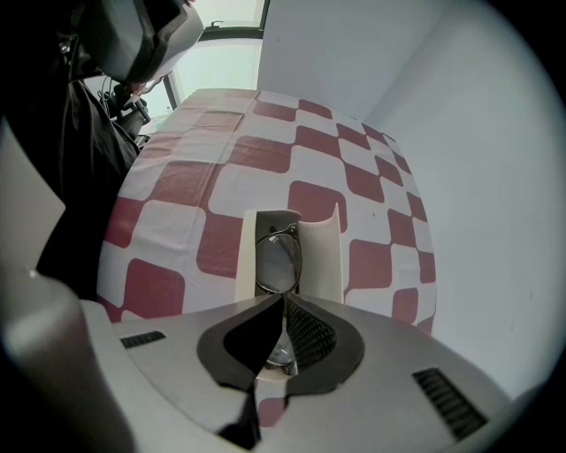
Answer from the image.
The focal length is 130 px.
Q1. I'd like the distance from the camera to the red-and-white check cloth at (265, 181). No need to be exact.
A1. 17 cm

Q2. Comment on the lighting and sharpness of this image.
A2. The scene is lit well enough to make things out, but the image is somewhat soft, with dark, blurry edges and a bright area at the top.

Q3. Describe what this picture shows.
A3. A wide-angle view from a gripper looks down at a pair of glasses in an open cream-coloured container on a red-and-white checked surface beside a plain wall.

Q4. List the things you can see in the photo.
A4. A pair of glasses, an open pale container, a checked cloth, a gripper, a plain pale wall, some dark fabric and a dark-framed window or door.

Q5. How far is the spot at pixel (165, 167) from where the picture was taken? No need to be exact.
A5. 14 cm

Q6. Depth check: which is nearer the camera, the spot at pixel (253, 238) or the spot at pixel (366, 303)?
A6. the spot at pixel (253, 238)

